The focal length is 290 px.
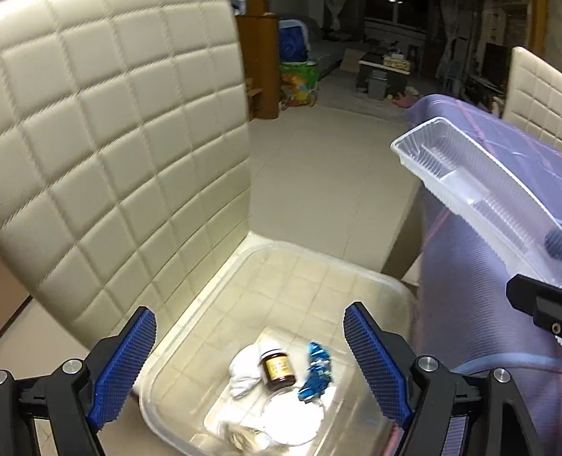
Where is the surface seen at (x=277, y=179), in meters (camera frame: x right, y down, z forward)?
(-0.020, -0.268, 1.577)

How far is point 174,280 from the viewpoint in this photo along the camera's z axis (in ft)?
1.300

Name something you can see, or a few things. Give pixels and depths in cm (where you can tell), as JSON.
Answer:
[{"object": "blue wrapper", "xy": [315, 373], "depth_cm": 35.4}, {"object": "round white lid", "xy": [294, 420], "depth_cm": 32.8}, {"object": "crumpled white tissue", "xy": [245, 369], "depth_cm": 35.2}, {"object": "tray", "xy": [483, 185]}, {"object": "clear plastic bin", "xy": [343, 262]}, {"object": "small brown bottle", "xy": [278, 371], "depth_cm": 34.1}]

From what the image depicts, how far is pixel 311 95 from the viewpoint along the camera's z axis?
7.938 feet

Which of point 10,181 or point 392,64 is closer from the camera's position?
point 10,181

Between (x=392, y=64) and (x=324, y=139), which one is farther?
(x=392, y=64)

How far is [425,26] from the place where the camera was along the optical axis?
4076 millimetres

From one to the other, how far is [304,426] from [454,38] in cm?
608.5

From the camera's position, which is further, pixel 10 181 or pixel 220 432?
pixel 220 432

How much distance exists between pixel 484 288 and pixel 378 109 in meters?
2.888

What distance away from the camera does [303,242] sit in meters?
1.245

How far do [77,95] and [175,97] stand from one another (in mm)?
126

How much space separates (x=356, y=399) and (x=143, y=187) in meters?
0.396

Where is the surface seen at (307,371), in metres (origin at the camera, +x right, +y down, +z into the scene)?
(0.043, 0.209, 0.380)

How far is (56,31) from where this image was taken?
0.456 ft

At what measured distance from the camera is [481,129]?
355mm

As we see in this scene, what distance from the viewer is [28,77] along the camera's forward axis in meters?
0.130

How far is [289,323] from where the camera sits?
0.447 m
